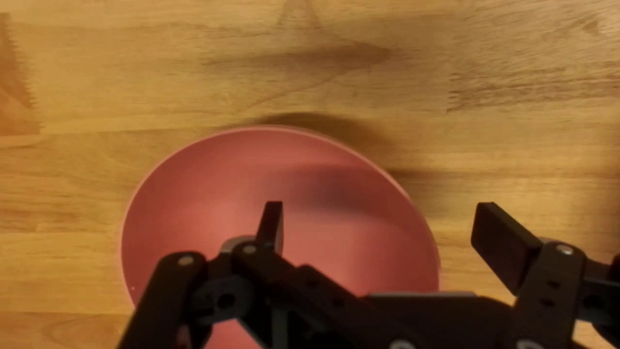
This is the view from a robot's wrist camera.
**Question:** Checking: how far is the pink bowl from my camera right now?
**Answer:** 0.240 m

